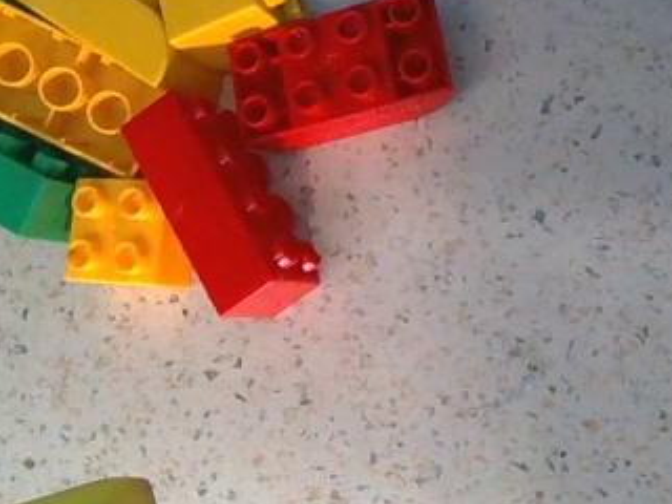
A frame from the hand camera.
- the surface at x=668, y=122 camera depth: 8.4 inches
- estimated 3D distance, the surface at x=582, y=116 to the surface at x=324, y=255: 3.4 inches
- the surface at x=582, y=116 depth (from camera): 8.8 inches
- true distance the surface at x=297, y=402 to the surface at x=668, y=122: 5.2 inches
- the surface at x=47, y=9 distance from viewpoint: 10.0 inches
